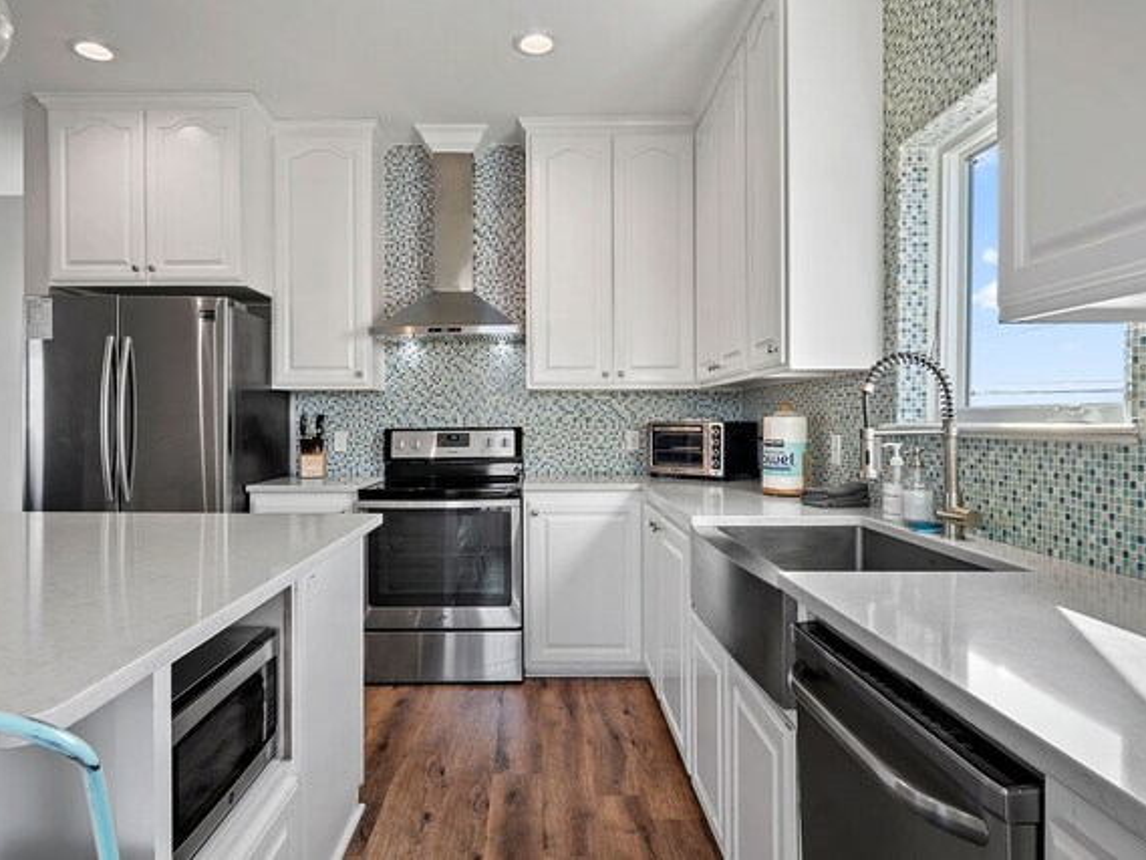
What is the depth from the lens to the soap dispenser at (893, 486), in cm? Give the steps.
Edge pixels: (893, 443), (891, 521)
Real size across the view: about 20.1 cm
Size in pixels = sqrt((893 - 891)^2 + (521 - 443)^2) = 78 px
Focal length: about 670 px
Distance from the camera = focal length * real size / size in pixels = 670 * 20.1 / 78 = 172.7 cm
